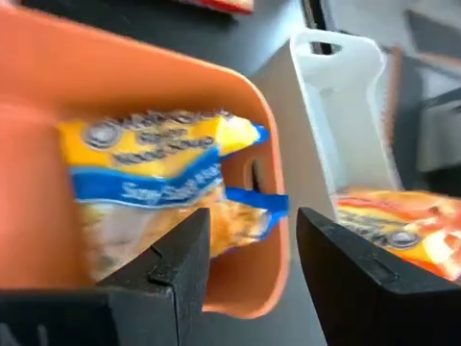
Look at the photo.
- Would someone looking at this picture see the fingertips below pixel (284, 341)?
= no
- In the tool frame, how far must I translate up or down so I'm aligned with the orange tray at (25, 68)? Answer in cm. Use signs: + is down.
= -4.9
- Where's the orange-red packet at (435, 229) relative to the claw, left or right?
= right
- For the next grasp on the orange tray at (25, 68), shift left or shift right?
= left
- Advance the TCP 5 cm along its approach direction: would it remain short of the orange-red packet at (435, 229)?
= yes
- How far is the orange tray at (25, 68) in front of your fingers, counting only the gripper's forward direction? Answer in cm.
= 7.4
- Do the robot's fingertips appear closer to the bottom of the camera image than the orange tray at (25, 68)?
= yes
